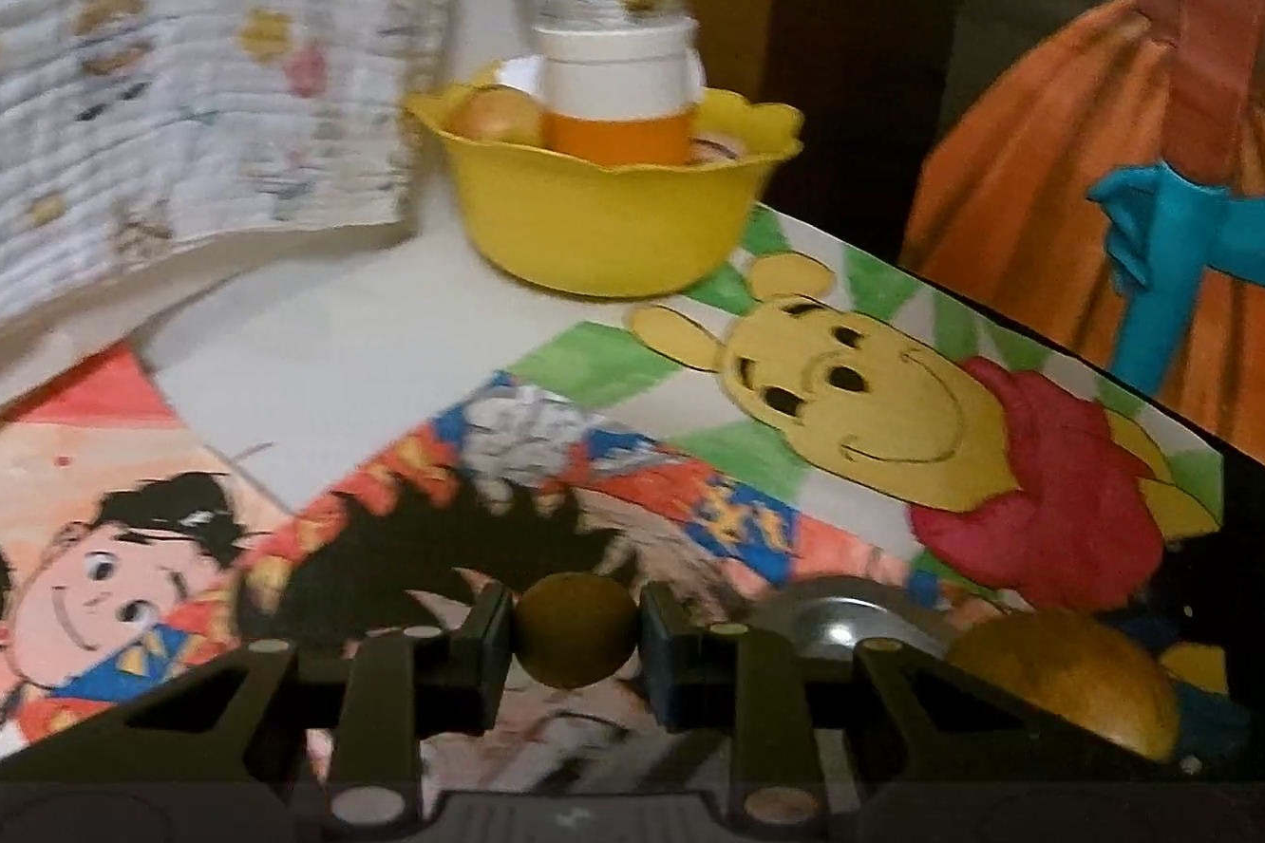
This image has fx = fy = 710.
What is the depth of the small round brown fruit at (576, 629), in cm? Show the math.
Real size ≈ 2.6 cm
Endpoints: (576, 572), (576, 689)
Size in pixels = 689 − 572 = 117 px
Depth = focal length × real size ÷ size in pixels = 710 × 2.6 ÷ 117 = 15.8 cm
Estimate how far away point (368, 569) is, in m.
0.24
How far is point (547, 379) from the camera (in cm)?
33.5
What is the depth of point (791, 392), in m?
0.34
